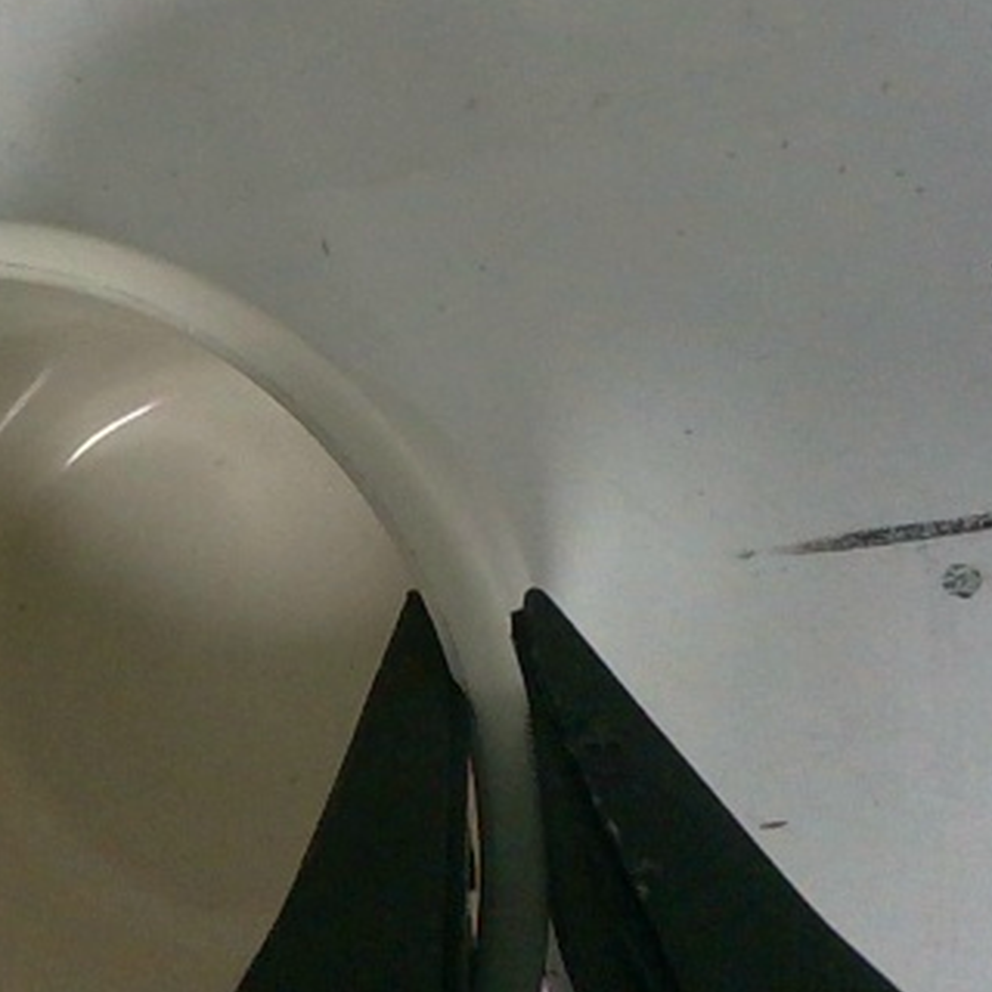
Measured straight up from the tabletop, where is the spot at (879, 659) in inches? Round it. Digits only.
0
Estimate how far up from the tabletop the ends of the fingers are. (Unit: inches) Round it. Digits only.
3
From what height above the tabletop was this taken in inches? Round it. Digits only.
7
